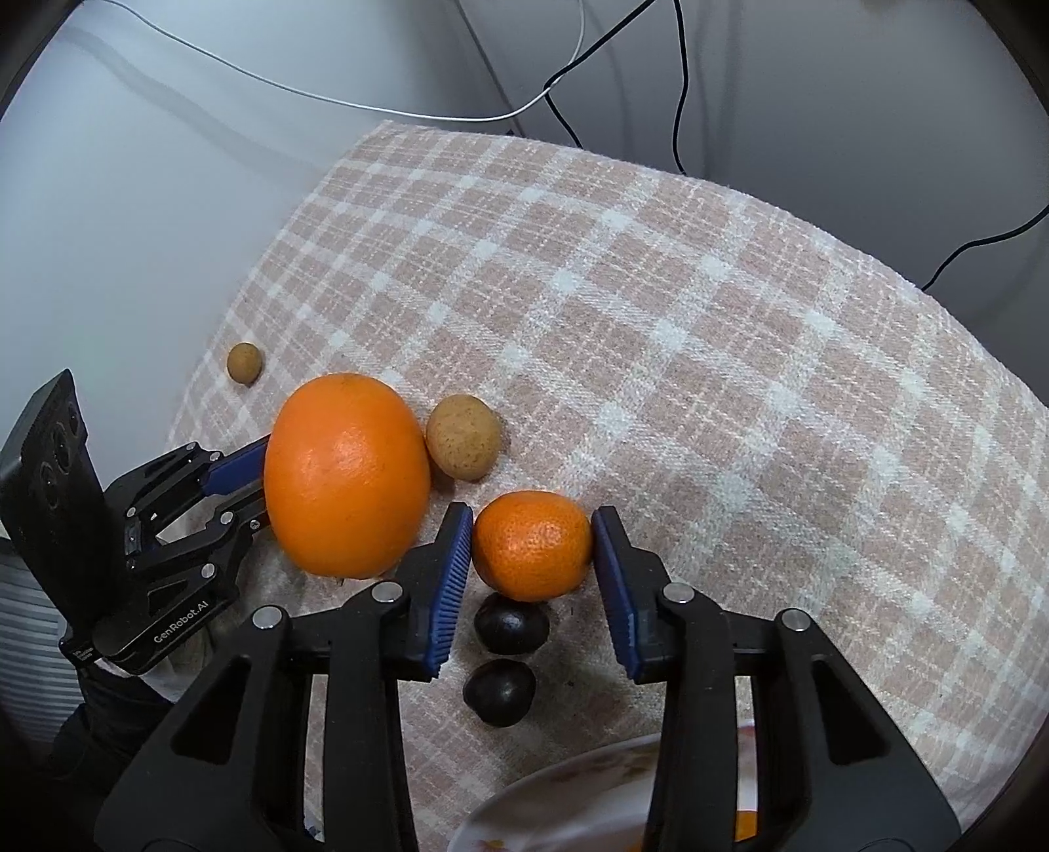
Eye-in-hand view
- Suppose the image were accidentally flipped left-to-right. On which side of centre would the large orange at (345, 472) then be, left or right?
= right
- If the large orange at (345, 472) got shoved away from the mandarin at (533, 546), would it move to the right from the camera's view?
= no
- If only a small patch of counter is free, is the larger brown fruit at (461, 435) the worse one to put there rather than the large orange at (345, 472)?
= no
